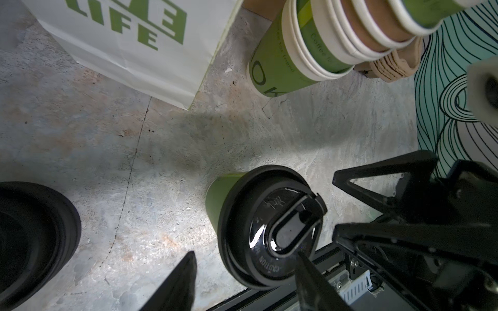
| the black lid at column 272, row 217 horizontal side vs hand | Right. |
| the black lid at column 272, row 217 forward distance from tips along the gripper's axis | 1.0 inches. |
